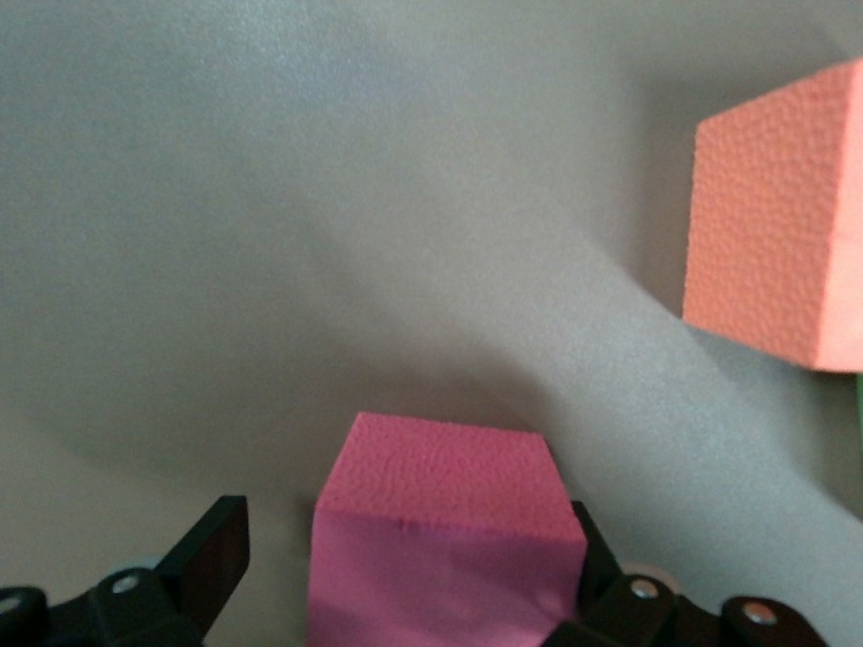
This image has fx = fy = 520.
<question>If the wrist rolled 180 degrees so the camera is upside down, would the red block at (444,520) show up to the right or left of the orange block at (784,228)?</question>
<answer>right</answer>
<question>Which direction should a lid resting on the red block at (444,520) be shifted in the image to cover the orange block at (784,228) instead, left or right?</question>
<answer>right</answer>
